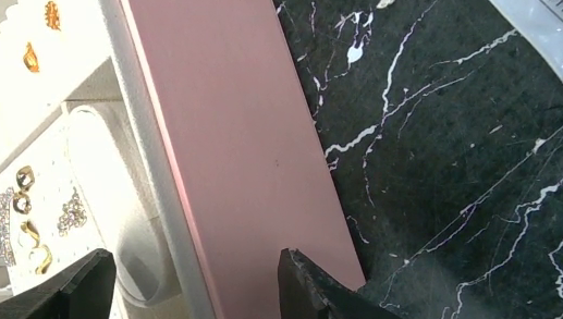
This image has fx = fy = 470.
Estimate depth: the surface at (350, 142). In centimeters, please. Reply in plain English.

The camera is separated from the surface at (350, 142) by 19.0 centimeters.

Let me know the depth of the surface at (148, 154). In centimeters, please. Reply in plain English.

The distance between the lens and the surface at (148, 154) is 13.4 centimeters.

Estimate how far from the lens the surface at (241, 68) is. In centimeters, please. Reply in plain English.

In this image, the depth of the surface at (241, 68) is roughly 17.2 centimeters.

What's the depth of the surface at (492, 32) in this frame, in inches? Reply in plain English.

The distance from the camera to the surface at (492, 32) is 6.2 inches.

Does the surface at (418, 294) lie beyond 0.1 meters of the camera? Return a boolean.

true

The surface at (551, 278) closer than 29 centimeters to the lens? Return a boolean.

true

